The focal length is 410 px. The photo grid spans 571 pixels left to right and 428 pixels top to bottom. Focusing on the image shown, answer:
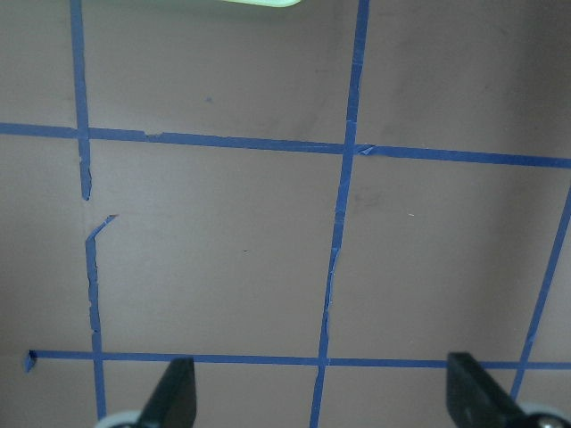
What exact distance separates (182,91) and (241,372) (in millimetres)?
303

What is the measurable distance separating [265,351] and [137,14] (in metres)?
0.351

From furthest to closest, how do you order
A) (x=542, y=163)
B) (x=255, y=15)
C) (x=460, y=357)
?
(x=542, y=163) > (x=255, y=15) > (x=460, y=357)

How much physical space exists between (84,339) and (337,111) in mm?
350

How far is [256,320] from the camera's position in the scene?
0.443 meters

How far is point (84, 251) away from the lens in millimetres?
406

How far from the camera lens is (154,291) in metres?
0.424

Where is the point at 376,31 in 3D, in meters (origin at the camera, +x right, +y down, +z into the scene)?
(0.078, -0.160, 0.359)

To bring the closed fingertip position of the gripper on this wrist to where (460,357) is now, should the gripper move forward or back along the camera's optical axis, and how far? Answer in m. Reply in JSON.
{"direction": "back", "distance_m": 0.022}

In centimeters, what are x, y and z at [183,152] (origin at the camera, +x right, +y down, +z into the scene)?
(-9.5, -5.8, 38.2)

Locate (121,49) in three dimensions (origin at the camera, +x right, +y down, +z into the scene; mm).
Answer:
(-140, -141, 351)

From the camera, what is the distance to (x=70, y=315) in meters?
0.427

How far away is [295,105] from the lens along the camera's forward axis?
0.375 meters

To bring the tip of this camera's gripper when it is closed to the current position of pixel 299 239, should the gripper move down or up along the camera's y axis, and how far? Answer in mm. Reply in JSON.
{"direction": "up", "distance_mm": 34}

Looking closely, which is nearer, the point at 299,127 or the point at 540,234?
the point at 299,127

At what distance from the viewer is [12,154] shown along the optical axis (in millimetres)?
373

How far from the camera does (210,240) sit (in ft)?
1.347

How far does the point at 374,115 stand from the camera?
38.2 cm

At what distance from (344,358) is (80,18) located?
42.0 centimetres

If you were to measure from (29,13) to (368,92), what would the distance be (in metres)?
0.293

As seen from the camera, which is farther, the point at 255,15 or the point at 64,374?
the point at 64,374

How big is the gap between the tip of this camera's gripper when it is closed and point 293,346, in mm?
308

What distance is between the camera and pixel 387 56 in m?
0.367

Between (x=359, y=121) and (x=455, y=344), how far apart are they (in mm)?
278

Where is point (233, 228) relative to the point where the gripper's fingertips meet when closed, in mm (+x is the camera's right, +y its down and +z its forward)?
(-65, -45, 248)

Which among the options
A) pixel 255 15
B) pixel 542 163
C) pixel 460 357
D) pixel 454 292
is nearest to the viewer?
pixel 460 357
